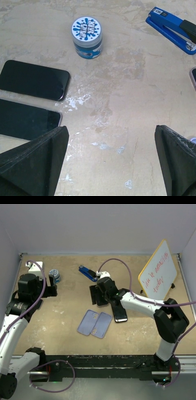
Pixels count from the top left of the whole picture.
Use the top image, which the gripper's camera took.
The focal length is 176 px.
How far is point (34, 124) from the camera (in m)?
0.358
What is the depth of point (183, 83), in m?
0.420
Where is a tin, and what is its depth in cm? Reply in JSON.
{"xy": [87, 36], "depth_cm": 34.8}
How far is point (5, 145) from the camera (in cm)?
35.0
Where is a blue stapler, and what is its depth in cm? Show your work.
Pixel: (176, 30)
Edges: (168, 39), (181, 19)
Size in pixels = sqrt((181 - 168)^2 + (39 - 19)^2) = 24 px
Physical size ≈ 5.5 cm
Depth = focal length * physical size / size in pixels = 176 * 5.5 / 24 = 40.3 cm
